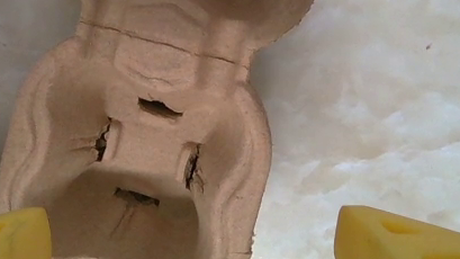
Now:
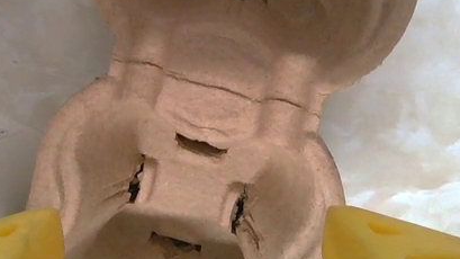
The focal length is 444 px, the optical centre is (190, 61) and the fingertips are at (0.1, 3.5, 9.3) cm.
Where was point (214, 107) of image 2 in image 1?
[160, 60]
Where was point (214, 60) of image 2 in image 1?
[161, 21]
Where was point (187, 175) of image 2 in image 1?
[147, 135]
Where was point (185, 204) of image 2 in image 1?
[145, 162]
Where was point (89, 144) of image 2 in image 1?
[59, 96]
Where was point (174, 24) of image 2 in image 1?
out of view
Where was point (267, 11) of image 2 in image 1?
out of view
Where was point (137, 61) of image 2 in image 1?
[101, 26]
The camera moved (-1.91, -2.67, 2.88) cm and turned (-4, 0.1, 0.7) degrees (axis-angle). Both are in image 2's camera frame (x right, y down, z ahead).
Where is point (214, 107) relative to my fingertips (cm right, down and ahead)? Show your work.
In image 1: (160, 60)
Lens distortion: small
Without the rotation = (160, 60) rotated by (4, -0.1, -0.7) degrees = (159, 29)
Parallax in y = 29 − 107 = -78 px
Pixels from centre = 29 − 61 = -32 px
Depth = (focal length × move down − pixels from centre × move ahead) ÷ parallax = (444 × (-2.67) − (-32) × 2.88) ÷ (-78) = (-1185.48 − (-92.16)) ÷ (-78) = -1093.32 ÷ (-78) = 14.0 cm
Right of the camera = (x − centre x) × depth ÷ focal length = (214 − 190) × 14.0 ÷ 444 = 0.8 cm
Down from the camera = (y − centre y) × depth ÷ focal length = (107 − 61) × 14.0 ÷ 444 = 1.5 cm
From the fingertips = (right, down, depth) − fingertips = (0.8, 1.5, 14.0) − (0.1, 3.5, 9.3) = (0.7, -2.0, 4.7) cm
Between the fingers? no
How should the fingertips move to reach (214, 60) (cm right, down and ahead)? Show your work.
In image 1: (161, 21)
Lens distortion: small
Without the rotation = (161, 21) rotated by (4, -0.1, -0.7) degrees = (159, -10)
Parallax in y = -10 − 60 = -70 px
Pixels from centre = -10 − 61 = -71 px
Depth = (focal length × move down − pixels from centre × move ahead) ÷ parallax = (444 × (-2.67) − (-71) × 2.88) ÷ (-70) = (-1185.48 − (-204.48)) ÷ (-70) = -981 ÷ (-70) = 14.0 cm
Right of the camera = (x − centre x) × depth ÷ focal length = (214 − 190) × 14.0 ÷ 444 = 0.8 cm
Down from the camera = (y − centre y) × depth ÷ focal length = (60 − 61) × 14.0 ÷ 444 = 0.0 cm
From the fingertips = (right, down, depth) − fingertips = (0.8, 0.0, 14.0) − (0.1, 3.5, 9.3) = (0.7, -3.5, 4.7) cm
Between the fingers? no
